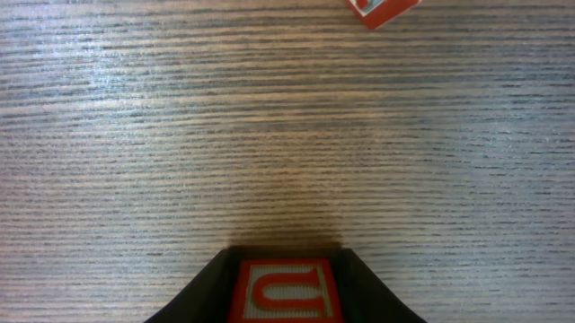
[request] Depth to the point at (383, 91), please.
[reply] 8.5 centimetres.
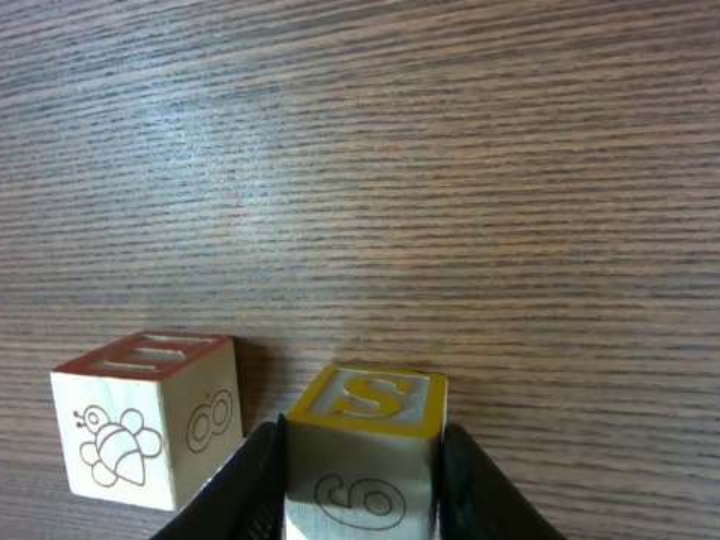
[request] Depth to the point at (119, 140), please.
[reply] 12.5 centimetres.
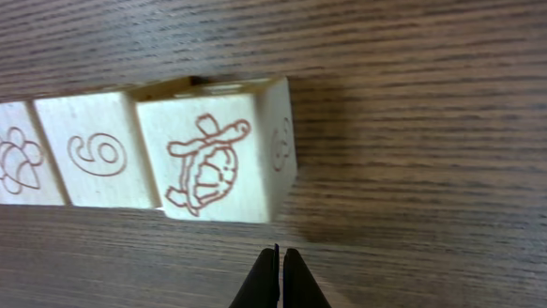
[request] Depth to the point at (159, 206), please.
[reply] 8.0 centimetres.
